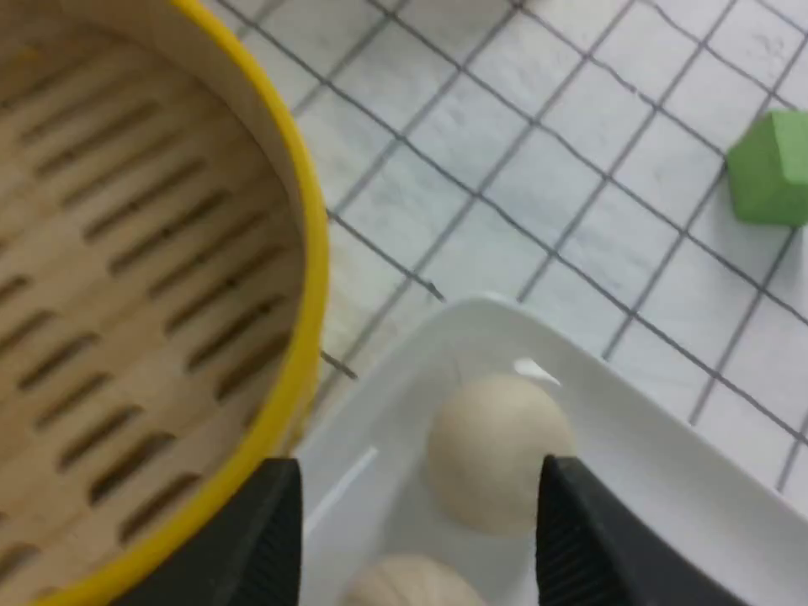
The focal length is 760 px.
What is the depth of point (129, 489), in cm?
22.7
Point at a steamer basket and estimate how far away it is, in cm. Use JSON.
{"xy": [82, 183], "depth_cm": 25.6}
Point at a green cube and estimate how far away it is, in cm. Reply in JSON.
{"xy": [789, 169], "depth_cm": 30.4}
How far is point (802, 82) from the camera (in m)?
0.370
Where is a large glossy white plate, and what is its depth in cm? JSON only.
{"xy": [719, 516], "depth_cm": 28.2}
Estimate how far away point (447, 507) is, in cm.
26.7
